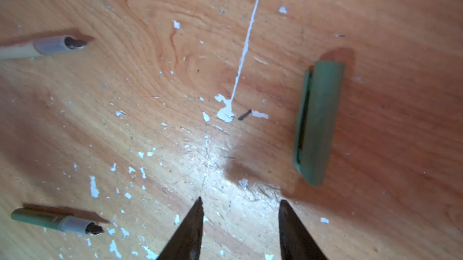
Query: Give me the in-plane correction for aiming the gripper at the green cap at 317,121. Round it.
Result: Right by 4 cm / up by 5 cm
